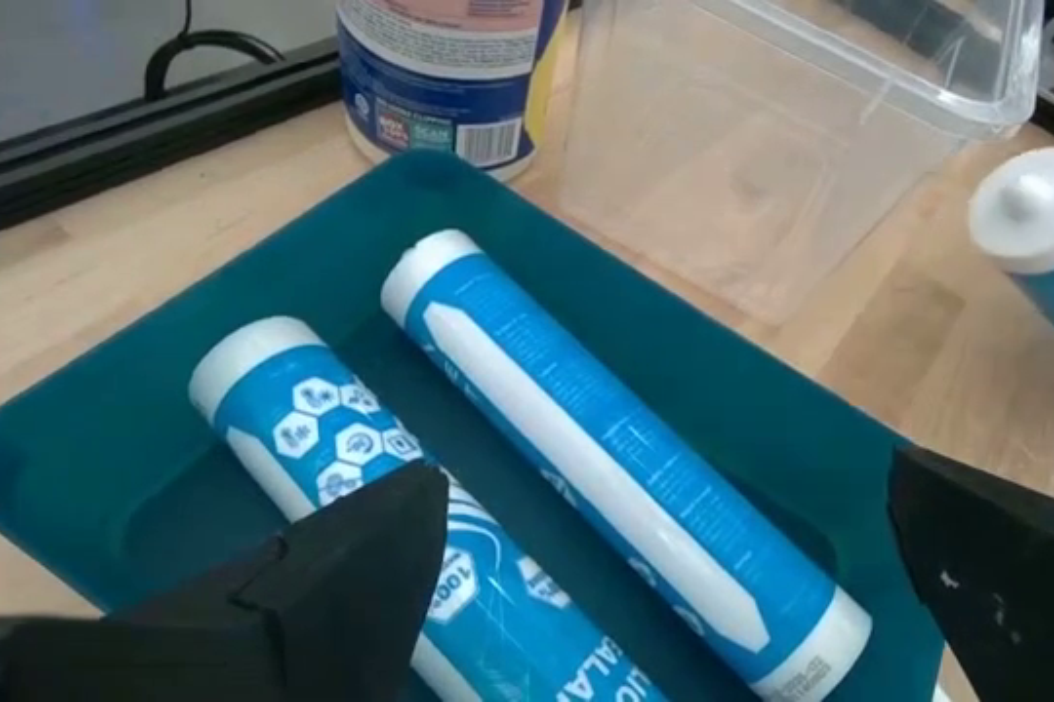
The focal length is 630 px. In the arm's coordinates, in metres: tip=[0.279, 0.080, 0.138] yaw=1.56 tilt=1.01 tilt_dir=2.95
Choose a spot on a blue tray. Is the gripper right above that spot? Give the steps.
Blue tray: at (116, 490)
Spot straight below the gripper: (540, 622)
Gap right in the image ≈ -0.143 m
Gap up in the image ≈ 0.040 m
Image right, in the arm's axes = (cos(yaw), sin(yaw)) = (cos(1.56), sin(1.56)) = (0.011, 1.000)
Image up, in the arm's axes = (-sin(yaw), cos(yaw)) = (-1.000, 0.011)
Move = gap right * image right + gap up * image up = -0.143 * (0.011, 1.000) + 0.040 * (-1.000, 0.011) = (-0.042, -0.143) m
New position = tip + move = (0.279, 0.080) + (-0.042, -0.143) = (0.237, -0.063) m
Length of the move = sqrt((-0.042)^2 + (-0.143)^2) = 0.149 m
Lined up (within 0.02 m)? 0.149 >= 0.02, so no
